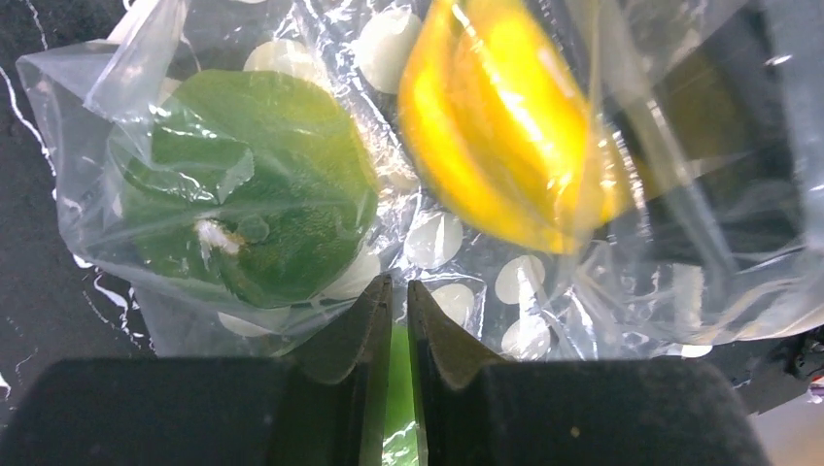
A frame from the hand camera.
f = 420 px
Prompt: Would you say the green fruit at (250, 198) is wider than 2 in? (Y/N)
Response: Y

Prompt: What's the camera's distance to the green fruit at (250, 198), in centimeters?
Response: 11.7 cm

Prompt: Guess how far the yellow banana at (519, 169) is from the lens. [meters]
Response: 0.130 m

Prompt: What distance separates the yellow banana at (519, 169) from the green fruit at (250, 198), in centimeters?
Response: 8.0 cm

